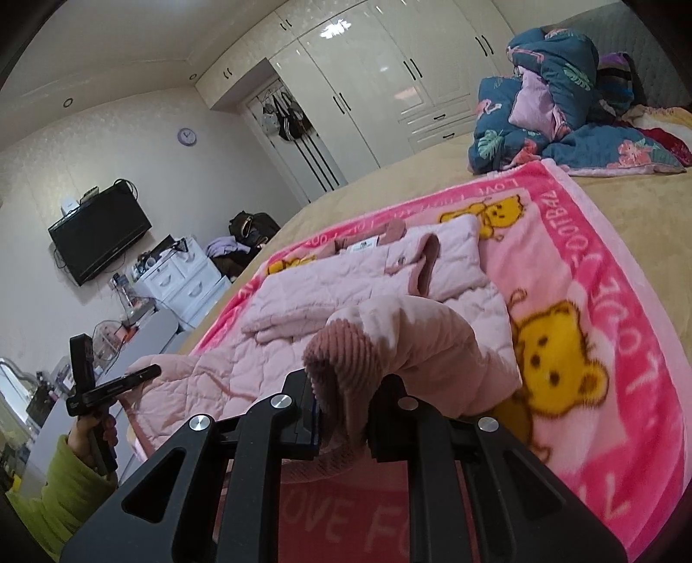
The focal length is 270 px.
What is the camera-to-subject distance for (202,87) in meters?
2.279

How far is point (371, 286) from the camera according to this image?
0.402m

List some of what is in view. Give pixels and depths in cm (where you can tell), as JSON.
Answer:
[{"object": "wall TV", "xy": [100, 234]}, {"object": "jacket", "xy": [346, 269], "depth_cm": 47.5}]

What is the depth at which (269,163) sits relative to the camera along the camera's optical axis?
3.311m

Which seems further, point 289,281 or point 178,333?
point 178,333

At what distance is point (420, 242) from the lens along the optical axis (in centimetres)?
39.8

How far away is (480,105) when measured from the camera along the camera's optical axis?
31.06 inches

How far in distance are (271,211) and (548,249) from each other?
3.198 metres

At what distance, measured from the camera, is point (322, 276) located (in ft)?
1.645

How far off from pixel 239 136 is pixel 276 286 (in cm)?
323.4

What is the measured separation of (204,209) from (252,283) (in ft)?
6.231

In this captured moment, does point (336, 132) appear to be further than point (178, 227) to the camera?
Yes

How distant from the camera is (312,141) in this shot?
3.097 metres

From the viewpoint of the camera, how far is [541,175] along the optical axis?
19.95 inches

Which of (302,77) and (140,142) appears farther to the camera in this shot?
(302,77)

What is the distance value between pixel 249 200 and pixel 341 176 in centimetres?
125.2

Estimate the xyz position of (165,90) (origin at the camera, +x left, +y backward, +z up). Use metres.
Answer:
(2.041, -1.897, 2.224)

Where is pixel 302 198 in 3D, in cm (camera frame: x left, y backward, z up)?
(59.3, -365.3, 124.5)
